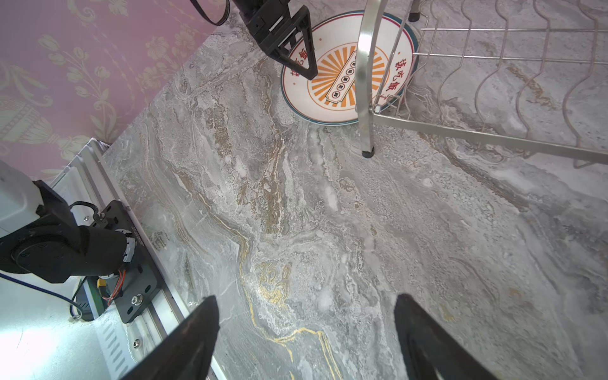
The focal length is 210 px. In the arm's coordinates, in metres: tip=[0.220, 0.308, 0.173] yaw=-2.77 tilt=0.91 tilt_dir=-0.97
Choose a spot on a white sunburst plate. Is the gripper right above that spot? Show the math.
White sunburst plate: pixel (321, 98)
Going straight down, the gripper lands at: (346, 296)
Gap right in the picture: about -0.017 m
Gap up in the picture: about 0.261 m
Picture right, in the arm's axes = (cos(yaw), sin(yaw)) = (cos(-2.77), sin(-2.77)) = (-0.932, -0.363)
Picture up, in the arm's axes = (-sin(yaw), cos(yaw)) = (0.363, -0.932)
Move = gap right * picture right + gap up * picture up = -0.017 * (-0.932, -0.363) + 0.261 * (0.363, -0.932) = (0.111, -0.237) m
Goal = tip + move = (0.220, 0.308) + (0.111, -0.237) = (0.331, 0.071) m
Length of the move = sqrt(0.111^2 + (-0.237)^2) = 0.262 m
Lined up (within 0.02 m)? 0.262 >= 0.02, so no
